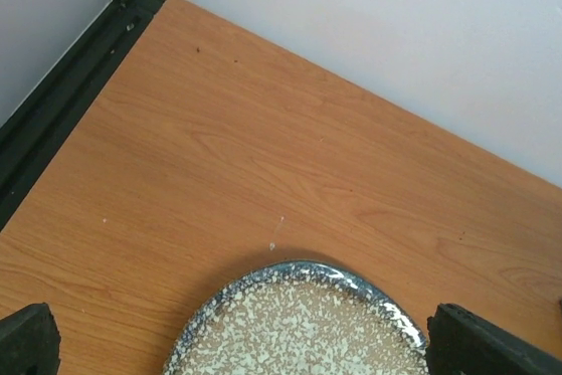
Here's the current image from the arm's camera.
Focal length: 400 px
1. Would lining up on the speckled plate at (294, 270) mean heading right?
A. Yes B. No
A.
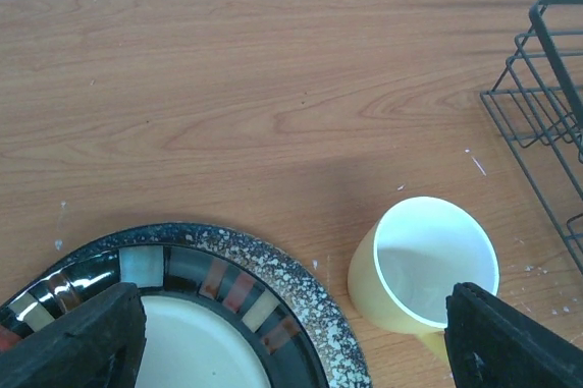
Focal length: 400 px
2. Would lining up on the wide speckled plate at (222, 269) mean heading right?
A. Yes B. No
B.
